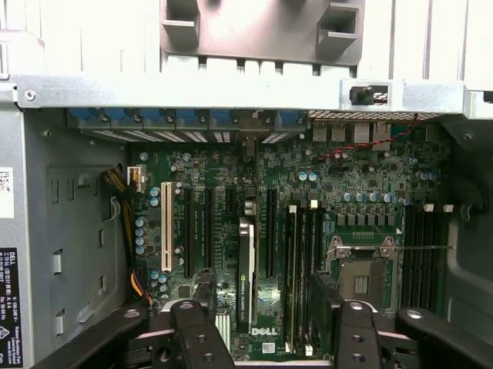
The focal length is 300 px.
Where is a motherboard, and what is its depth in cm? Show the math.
Position in the image: (267, 214)
Edges: (136, 257), (444, 227)
Span in the image = √((444 − 136)² + (257 − 227)²) = 309 px
Physical span ≈ 31.5 cm
Distance = focal length × physical span / span in the image = 300 × 31.5 / 309 = 30.6 cm
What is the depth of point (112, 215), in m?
0.263
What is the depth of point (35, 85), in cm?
14.4
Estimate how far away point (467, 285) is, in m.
0.291
